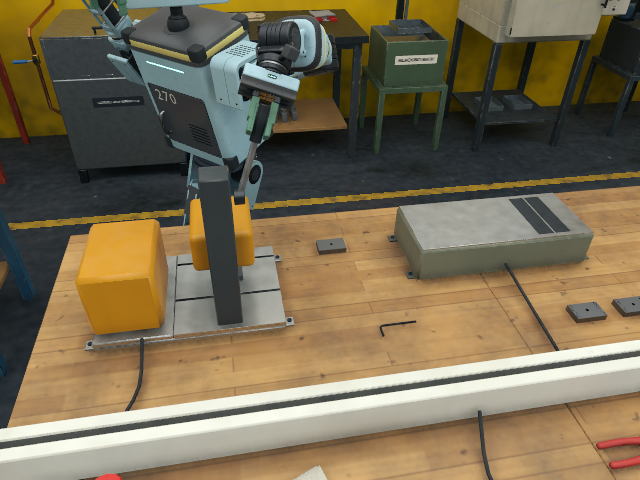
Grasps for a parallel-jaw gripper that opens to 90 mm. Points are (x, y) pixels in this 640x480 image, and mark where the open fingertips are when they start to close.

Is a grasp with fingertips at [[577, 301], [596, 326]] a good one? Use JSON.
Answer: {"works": true}

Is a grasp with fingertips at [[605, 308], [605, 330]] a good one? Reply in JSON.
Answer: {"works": false, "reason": "slips"}

